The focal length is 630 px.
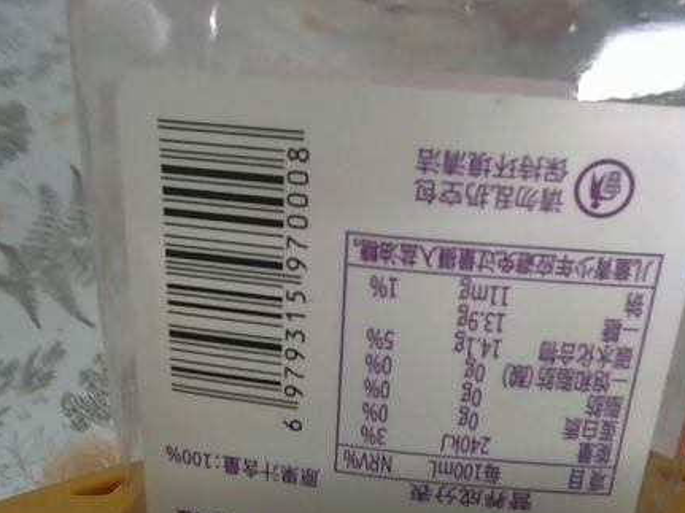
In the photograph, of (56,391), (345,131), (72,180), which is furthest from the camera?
(72,180)

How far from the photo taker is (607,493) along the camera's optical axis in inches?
2.42

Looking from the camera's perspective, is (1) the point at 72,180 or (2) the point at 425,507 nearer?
(2) the point at 425,507

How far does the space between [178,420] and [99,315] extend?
0.322 meters

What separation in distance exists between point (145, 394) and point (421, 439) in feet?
0.092

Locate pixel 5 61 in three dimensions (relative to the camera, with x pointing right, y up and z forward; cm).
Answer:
(-22.5, 13.1, 42.4)

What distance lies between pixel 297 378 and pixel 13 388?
1.066ft

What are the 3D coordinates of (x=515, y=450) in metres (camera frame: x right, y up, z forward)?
(0.017, -0.019, 0.061)

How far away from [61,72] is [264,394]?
43.6cm

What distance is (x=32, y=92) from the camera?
41.8 centimetres

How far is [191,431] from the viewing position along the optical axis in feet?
0.210

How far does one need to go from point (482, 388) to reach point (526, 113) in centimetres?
2.6

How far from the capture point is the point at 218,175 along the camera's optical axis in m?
0.056

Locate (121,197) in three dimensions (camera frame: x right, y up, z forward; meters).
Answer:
(-0.020, 0.005, 0.058)

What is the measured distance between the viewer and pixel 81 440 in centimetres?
33.0

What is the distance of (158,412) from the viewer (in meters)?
0.064

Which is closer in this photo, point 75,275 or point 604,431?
point 604,431

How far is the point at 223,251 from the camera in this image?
0.058m

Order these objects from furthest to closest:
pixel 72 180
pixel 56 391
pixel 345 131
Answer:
pixel 72 180 > pixel 56 391 > pixel 345 131

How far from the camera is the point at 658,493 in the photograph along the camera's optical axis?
0.062 meters

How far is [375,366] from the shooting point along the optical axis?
59 millimetres
